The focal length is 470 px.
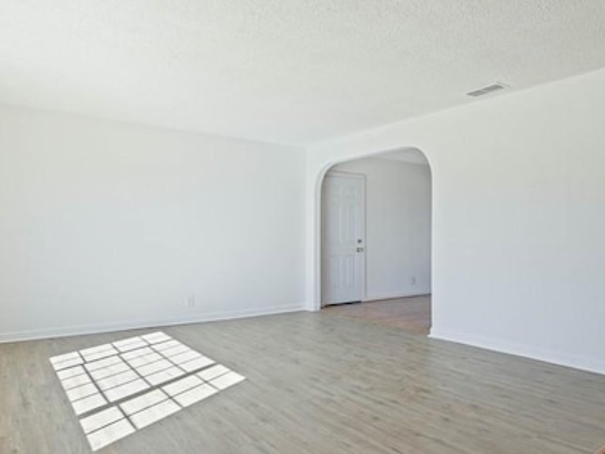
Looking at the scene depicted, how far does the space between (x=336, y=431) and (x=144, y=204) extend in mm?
4298

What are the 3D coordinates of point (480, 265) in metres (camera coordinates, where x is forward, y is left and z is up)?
(4.62, -1.83, -0.39)

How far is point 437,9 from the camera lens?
9.33 ft

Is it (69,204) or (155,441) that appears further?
(69,204)

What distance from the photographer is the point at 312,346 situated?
4.88m

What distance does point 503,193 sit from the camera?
14.5 feet

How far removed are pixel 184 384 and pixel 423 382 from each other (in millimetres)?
1843

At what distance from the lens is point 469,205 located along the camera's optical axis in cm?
474

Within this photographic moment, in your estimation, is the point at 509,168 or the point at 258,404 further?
the point at 509,168

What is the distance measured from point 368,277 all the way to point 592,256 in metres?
4.83

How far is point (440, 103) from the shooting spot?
477 cm

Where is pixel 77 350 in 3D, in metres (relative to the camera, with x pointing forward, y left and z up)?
(4.95, 2.19, -1.23)

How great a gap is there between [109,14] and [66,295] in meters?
3.60

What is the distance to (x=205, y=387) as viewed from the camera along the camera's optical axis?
11.9ft

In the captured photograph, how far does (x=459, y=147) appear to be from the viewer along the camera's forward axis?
4.88 m

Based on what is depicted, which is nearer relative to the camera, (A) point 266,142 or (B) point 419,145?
(B) point 419,145

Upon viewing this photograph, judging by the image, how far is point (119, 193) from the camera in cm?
600

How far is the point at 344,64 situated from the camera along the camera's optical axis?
12.7 feet

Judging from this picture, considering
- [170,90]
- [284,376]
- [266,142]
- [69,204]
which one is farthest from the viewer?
[266,142]

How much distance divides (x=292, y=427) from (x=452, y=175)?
10.6 ft

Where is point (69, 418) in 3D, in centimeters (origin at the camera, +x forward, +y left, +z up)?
(312, 143, -120)

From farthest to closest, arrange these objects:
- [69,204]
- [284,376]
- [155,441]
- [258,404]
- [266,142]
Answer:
1. [266,142]
2. [69,204]
3. [284,376]
4. [258,404]
5. [155,441]

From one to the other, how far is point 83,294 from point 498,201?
15.5 feet
